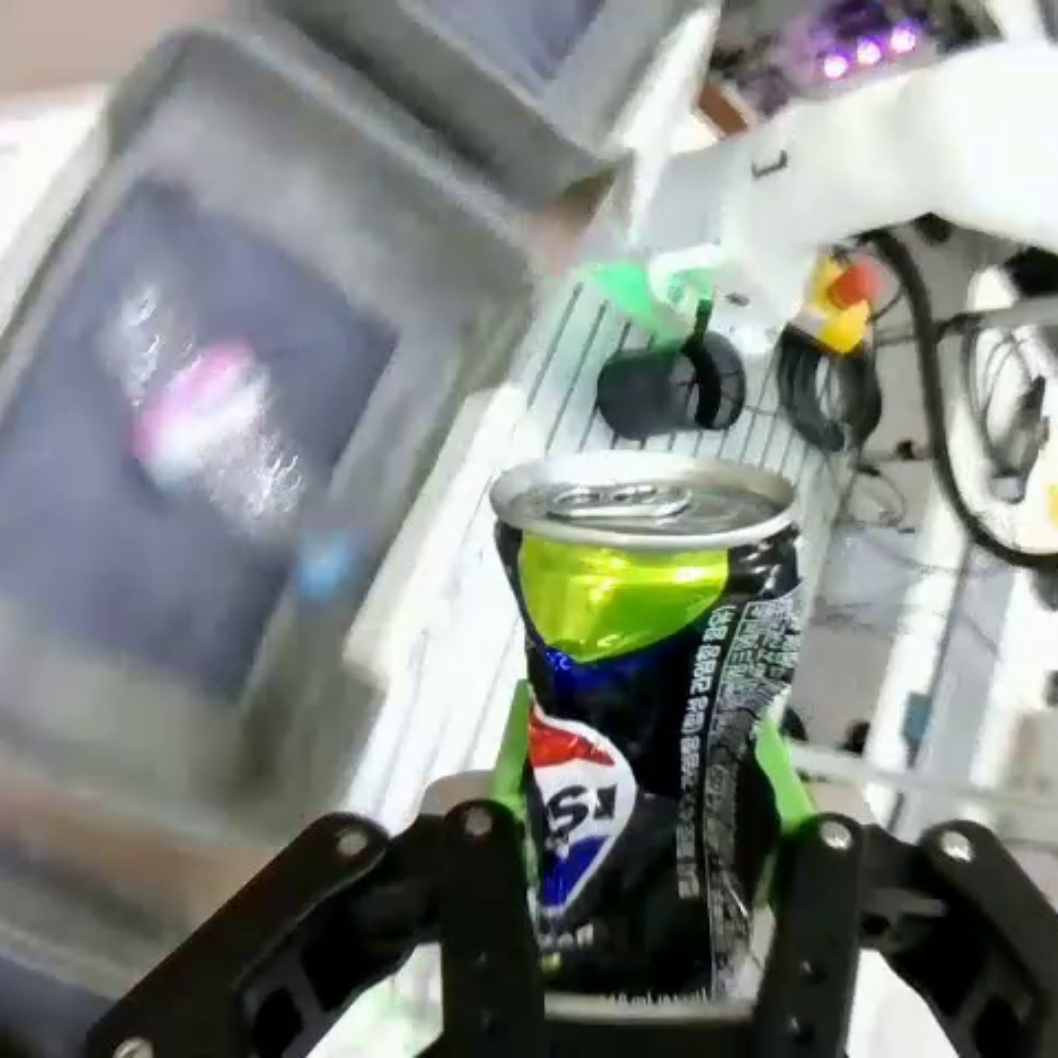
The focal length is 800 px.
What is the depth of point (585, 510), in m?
0.118
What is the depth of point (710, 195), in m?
0.605
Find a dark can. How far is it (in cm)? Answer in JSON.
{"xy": [651, 563], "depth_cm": 10.8}
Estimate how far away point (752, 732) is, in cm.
11.9
